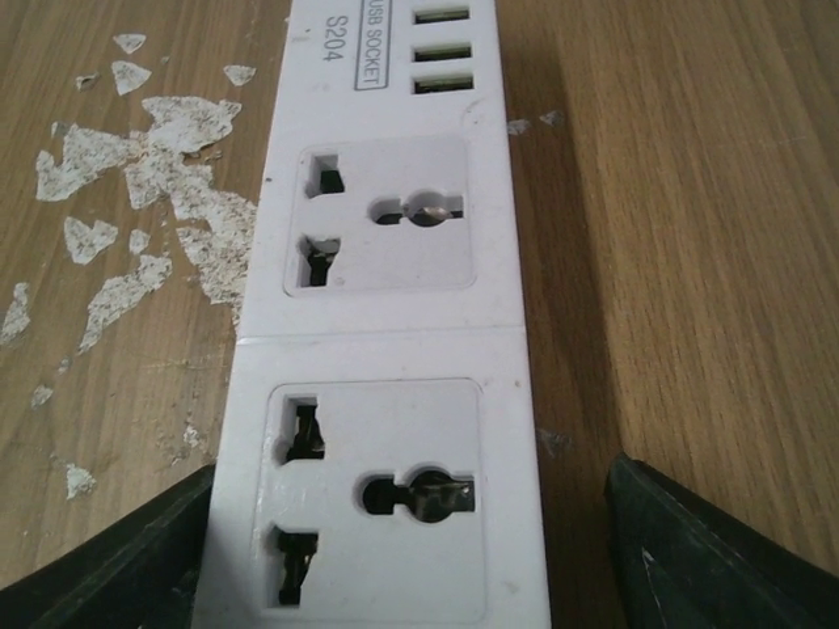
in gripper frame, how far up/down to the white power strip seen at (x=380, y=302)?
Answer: up by 3.5 cm
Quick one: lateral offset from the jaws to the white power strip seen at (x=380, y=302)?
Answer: left by 0.7 cm
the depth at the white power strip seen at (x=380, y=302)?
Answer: 8.8 cm
